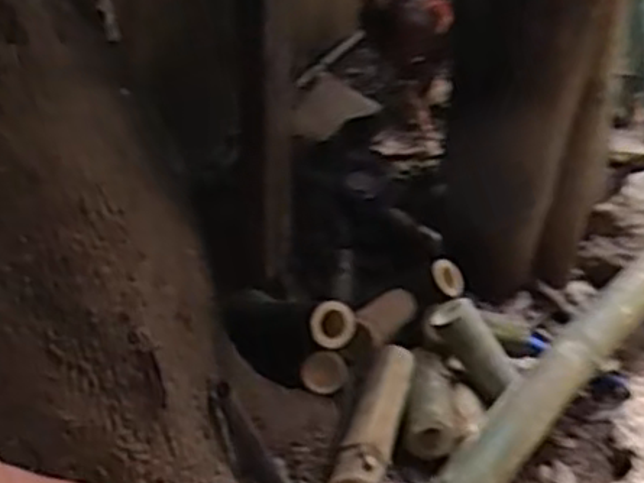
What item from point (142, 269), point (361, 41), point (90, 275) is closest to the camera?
point (90, 275)

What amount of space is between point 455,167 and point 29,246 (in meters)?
1.65

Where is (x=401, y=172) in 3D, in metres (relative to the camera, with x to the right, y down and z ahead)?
(0.206, -0.179, 2.289)

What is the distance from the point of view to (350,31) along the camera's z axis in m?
2.46

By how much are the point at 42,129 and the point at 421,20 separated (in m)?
1.82

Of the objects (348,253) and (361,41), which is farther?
(361,41)

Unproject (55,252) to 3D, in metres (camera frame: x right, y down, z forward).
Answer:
(-0.187, 0.008, 0.612)

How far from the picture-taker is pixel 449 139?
2.32 metres

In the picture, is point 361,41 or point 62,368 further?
point 361,41

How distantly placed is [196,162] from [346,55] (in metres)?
0.86

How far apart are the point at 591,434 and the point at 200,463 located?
28.41 inches

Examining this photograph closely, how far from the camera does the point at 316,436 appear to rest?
3.820ft

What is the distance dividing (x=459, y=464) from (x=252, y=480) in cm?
25.0

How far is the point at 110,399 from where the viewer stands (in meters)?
0.70

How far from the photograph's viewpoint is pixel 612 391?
4.580 feet

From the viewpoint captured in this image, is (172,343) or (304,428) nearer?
(172,343)

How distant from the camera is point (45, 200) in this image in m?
0.59

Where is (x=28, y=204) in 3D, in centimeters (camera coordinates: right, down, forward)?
(-19.5, -2.4, 58.0)

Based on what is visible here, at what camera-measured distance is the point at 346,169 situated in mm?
1595

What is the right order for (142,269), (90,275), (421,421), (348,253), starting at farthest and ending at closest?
1. (348,253)
2. (421,421)
3. (142,269)
4. (90,275)

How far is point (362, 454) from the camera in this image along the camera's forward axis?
1.06m

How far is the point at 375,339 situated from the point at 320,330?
11.0 centimetres

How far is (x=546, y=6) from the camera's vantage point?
1379 mm
